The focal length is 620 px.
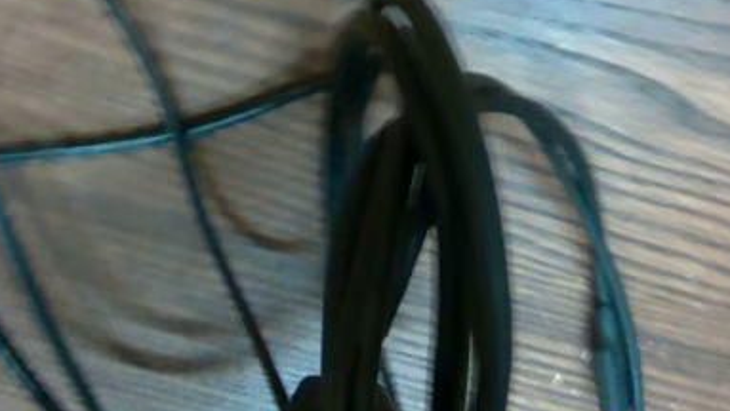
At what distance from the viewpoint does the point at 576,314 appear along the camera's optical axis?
176 mm

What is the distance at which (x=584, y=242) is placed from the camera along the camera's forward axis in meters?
0.170

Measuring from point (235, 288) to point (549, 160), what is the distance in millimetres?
92

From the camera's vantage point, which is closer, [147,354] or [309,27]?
[309,27]

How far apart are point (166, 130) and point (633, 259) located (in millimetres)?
131

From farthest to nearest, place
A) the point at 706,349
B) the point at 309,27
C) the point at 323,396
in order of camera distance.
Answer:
the point at 706,349 → the point at 309,27 → the point at 323,396

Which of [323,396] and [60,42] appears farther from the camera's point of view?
[60,42]

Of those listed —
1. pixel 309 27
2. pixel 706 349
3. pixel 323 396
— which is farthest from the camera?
pixel 706 349

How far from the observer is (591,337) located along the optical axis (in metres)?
0.178

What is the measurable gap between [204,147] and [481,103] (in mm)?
73

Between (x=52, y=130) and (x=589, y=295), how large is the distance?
0.501 feet

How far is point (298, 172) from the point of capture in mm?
164

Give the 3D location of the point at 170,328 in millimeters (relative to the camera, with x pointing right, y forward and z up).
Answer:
(-56, 177, -35)

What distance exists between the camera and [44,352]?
7.04 inches

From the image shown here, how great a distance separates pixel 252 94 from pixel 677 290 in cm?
12.8

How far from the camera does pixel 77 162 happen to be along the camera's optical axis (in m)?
0.163

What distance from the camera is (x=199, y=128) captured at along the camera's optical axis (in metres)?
0.160

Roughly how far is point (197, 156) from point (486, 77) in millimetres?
78

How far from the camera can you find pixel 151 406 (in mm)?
184

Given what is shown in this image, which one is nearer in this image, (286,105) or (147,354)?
(286,105)

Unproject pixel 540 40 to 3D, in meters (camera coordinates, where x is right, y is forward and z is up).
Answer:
(0.044, 0.155, 0.041)

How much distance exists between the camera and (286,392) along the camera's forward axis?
18.2cm

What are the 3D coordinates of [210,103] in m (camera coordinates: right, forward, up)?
(-0.040, 0.159, 0.026)
